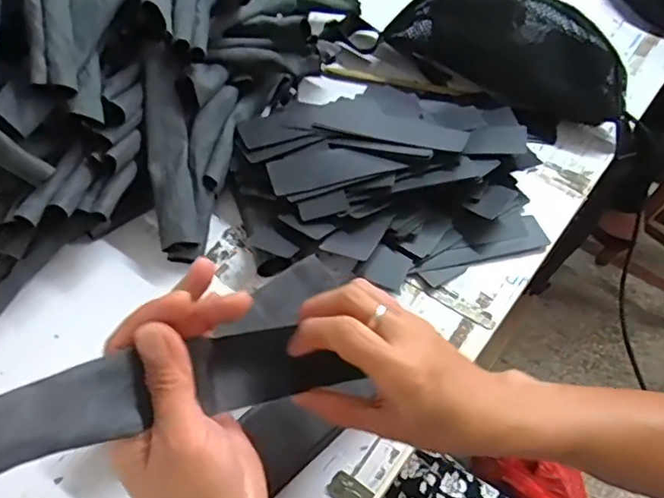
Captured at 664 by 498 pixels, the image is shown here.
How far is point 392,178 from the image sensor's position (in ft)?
1.755

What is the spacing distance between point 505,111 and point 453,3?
154mm

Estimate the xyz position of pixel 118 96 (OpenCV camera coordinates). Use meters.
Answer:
(-0.185, -0.132, 0.515)

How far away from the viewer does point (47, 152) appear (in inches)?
19.78

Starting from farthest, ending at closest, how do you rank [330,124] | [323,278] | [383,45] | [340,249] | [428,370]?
[383,45] → [330,124] → [340,249] → [323,278] → [428,370]

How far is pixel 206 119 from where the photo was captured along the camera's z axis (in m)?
0.564

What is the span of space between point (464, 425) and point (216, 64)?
0.432 metres

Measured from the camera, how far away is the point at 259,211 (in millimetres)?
544

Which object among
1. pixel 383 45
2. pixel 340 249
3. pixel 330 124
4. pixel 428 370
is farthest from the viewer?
pixel 383 45

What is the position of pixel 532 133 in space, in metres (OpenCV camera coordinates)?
(0.222, -0.126, 0.630)

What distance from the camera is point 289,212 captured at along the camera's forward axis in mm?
527

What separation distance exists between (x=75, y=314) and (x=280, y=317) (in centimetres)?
19.7

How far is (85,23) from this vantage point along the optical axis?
512 millimetres

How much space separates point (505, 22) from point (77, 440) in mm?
618

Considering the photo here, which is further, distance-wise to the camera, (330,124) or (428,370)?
(330,124)

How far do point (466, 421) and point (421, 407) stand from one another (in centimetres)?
3.2

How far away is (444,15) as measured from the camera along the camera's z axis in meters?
0.676

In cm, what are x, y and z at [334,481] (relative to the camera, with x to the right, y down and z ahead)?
(0.2, 17.5, 41.3)

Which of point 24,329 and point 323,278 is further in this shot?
point 24,329

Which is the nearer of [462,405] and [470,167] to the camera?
[462,405]

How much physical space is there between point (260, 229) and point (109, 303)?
0.150m

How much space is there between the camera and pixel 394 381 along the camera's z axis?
0.302m

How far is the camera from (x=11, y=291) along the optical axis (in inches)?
20.02
